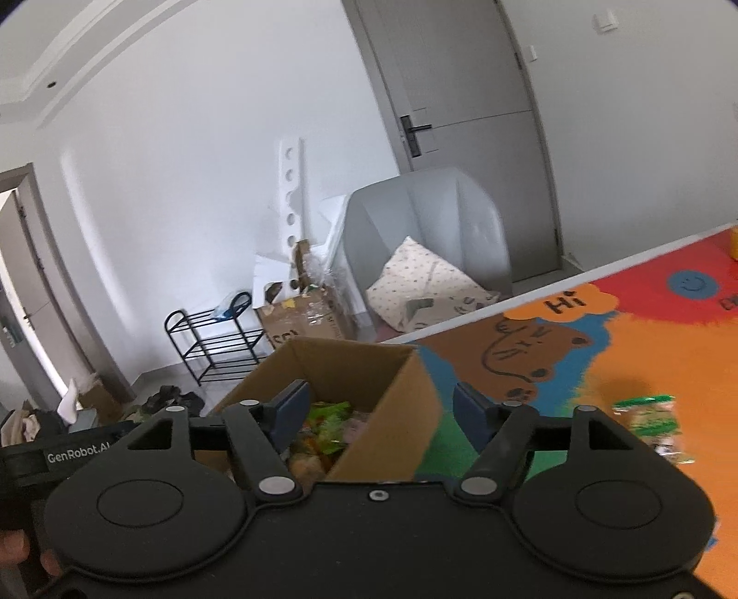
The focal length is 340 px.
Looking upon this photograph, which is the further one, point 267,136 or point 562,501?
point 267,136

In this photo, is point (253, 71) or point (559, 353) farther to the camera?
point (253, 71)

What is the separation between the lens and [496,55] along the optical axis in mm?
1435

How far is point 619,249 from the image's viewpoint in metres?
1.281

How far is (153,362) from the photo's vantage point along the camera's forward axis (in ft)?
7.149

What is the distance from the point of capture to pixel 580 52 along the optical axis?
3.138ft

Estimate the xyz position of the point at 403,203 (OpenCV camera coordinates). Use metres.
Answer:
(0.075, -0.306, 1.016)

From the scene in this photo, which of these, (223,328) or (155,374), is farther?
(155,374)

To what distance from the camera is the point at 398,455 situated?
0.232m

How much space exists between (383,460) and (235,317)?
164.1 centimetres

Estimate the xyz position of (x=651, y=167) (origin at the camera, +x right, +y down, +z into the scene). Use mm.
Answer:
(986, -495, 885)

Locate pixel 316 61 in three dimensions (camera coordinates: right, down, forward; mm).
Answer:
(-324, -1262, 1454)

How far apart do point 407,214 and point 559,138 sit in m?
1.130

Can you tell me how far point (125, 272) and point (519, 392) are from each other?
244.4cm

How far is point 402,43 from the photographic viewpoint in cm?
142.2

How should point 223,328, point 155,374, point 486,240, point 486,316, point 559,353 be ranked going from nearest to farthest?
1. point 559,353
2. point 486,316
3. point 486,240
4. point 223,328
5. point 155,374

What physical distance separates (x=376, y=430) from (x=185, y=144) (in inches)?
79.47

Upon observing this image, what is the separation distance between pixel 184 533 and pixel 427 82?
75.47 inches

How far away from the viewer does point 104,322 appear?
1.987m

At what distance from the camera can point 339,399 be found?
357 millimetres

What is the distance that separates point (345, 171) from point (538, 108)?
3.719ft

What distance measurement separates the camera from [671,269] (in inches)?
15.55

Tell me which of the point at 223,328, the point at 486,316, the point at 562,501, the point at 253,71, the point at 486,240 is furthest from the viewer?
the point at 223,328
